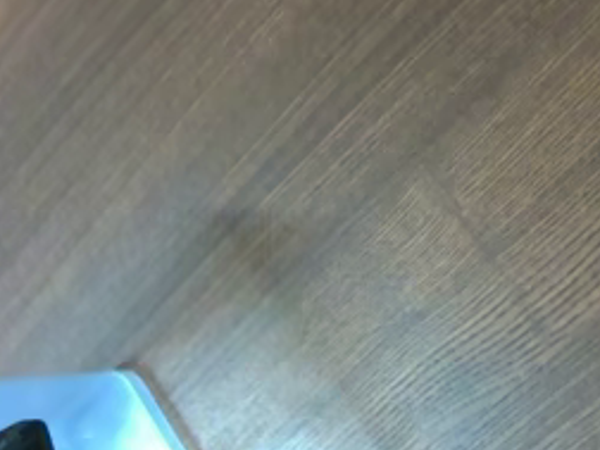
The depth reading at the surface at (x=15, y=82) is 51 cm.
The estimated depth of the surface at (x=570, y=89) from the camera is 32 cm.
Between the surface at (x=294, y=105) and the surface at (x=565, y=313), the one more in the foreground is the surface at (x=565, y=313).
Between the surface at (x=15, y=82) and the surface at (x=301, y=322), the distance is 25 cm.
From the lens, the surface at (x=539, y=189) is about 32 cm away.
